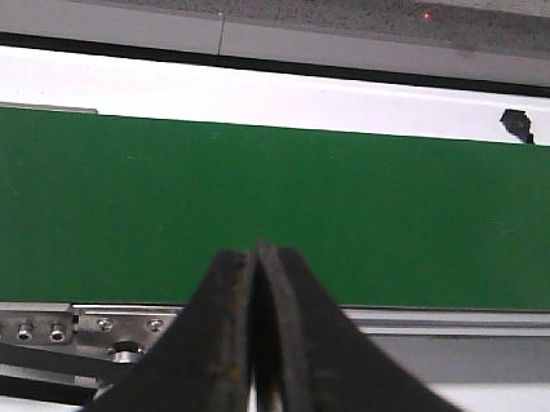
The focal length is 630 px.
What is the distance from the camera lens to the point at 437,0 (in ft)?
1.916

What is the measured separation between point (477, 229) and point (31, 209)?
0.265 m

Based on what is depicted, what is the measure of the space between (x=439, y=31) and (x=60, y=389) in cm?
46.9

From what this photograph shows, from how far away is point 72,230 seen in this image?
340mm

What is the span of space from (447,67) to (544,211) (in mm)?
257

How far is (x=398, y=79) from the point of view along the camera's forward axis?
25.45 inches

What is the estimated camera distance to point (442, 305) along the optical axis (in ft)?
1.164

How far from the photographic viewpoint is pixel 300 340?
0.085 metres

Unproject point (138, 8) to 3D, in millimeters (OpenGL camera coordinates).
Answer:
(-123, 178, -555)

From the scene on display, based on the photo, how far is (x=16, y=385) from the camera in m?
0.311

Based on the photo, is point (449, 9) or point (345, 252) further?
point (449, 9)

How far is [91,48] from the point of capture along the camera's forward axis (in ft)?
1.905

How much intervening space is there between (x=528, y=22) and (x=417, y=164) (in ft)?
0.881

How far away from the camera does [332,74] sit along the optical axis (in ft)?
2.078

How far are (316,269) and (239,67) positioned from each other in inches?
12.38

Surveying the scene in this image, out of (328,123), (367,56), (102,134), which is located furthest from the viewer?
(367,56)

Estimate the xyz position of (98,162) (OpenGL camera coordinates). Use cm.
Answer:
(-10.7, 2.6, -38.0)

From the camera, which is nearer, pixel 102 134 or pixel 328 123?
pixel 102 134

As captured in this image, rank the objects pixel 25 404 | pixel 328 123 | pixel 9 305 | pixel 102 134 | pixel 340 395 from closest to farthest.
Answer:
pixel 340 395, pixel 9 305, pixel 25 404, pixel 102 134, pixel 328 123

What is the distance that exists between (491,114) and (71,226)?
0.450m

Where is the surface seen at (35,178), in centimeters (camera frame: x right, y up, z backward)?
(-13.8, 1.6, -36.0)

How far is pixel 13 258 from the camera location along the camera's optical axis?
1.047 feet

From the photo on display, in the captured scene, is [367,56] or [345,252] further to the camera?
[367,56]
